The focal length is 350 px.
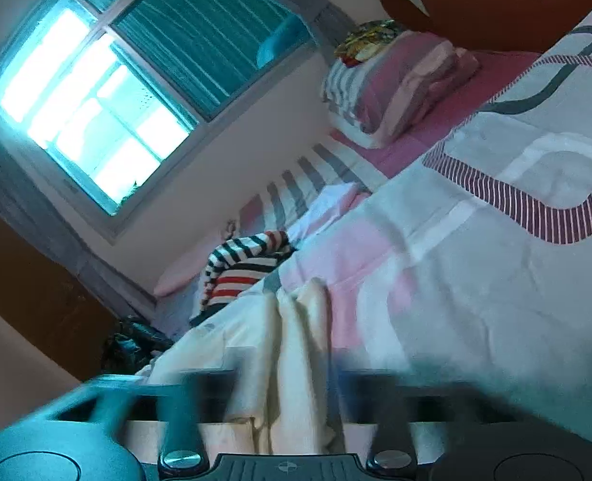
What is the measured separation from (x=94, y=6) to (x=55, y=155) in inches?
37.17

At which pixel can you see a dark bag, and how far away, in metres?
(129, 346), 0.921 metres

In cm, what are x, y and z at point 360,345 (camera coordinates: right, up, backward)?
(4.6, -7.5, -24.5)

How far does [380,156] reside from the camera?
1164 millimetres

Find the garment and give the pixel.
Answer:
(288, 346)

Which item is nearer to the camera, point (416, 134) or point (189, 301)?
point (416, 134)

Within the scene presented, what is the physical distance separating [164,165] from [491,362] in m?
1.910

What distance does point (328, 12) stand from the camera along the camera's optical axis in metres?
1.546

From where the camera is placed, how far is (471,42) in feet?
3.774

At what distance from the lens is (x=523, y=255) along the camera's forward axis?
20.1cm

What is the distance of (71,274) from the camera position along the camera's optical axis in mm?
1877

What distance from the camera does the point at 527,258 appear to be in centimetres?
19.7

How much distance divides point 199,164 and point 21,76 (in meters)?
1.394

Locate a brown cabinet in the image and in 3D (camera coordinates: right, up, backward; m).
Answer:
[15,274], at (-1.871, -0.186, -1.848)

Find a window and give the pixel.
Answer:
(96,97)

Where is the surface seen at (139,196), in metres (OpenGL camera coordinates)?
(-0.867, 0.257, -1.858)

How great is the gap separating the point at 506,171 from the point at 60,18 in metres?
2.358

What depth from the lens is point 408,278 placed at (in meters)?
0.264

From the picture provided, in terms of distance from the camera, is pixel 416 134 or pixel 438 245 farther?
pixel 416 134

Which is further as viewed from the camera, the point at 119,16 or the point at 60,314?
the point at 60,314

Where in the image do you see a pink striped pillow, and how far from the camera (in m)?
(398,78), 1.092 m

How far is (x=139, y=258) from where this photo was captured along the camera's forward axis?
6.486 ft
